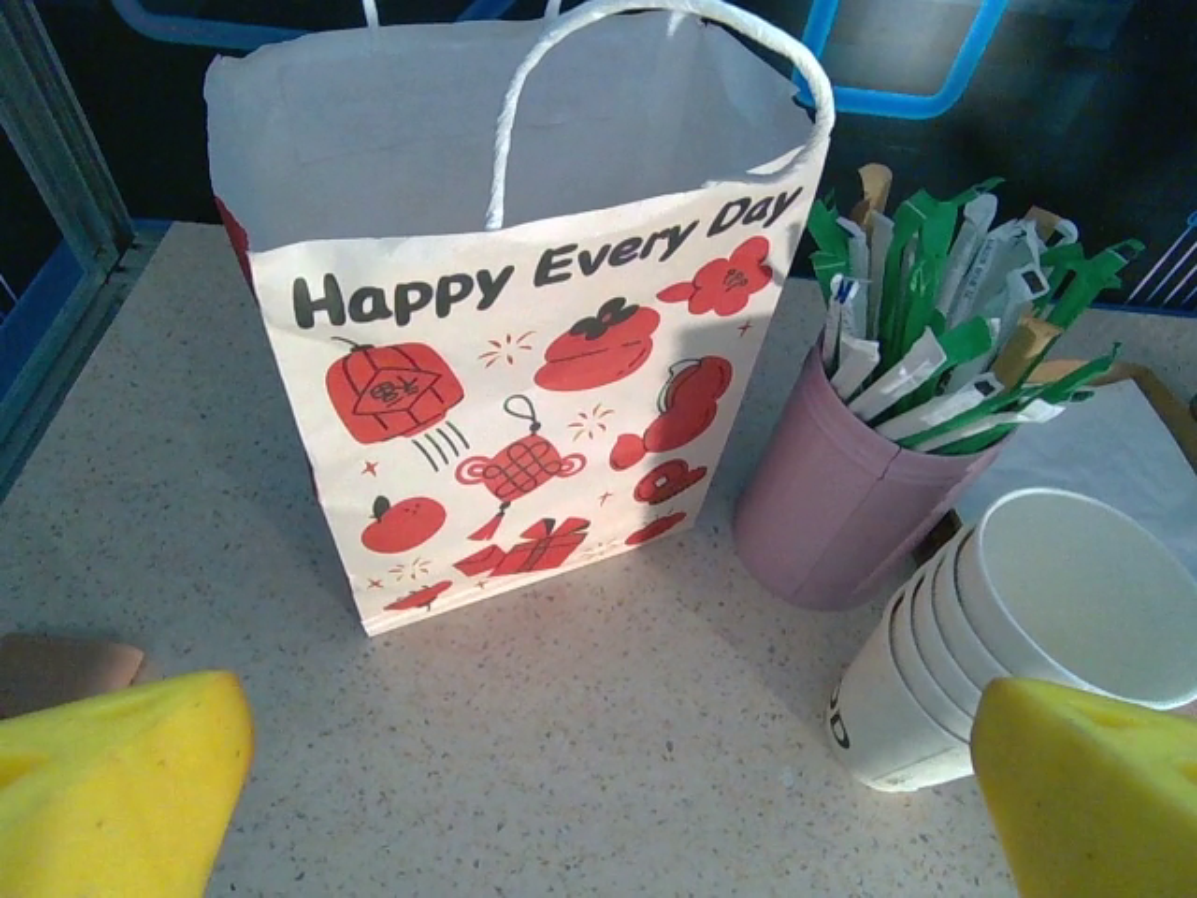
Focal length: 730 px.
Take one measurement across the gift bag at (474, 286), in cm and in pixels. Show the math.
Physical size ≈ 20.1 cm
Edge pixels: (275, 354), (819, 170)
Size in pixels = √((819 - 275)² + (354 - 170)²) = 574 px
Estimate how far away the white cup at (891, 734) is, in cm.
32.9
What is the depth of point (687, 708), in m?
0.398
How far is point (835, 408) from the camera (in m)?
0.341
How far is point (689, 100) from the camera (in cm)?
34.4
